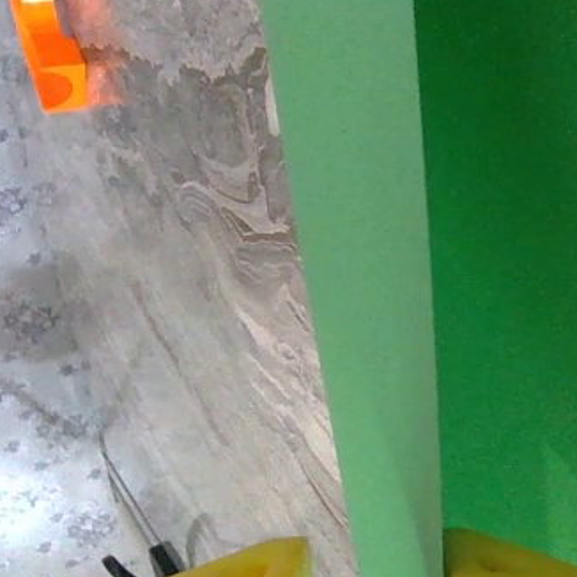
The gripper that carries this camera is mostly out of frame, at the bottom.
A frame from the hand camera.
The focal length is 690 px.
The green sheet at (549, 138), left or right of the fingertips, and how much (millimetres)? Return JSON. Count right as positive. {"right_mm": 22}
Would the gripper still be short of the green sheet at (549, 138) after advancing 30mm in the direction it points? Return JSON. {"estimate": false}
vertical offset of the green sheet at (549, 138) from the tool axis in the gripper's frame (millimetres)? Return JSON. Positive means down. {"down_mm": -53}
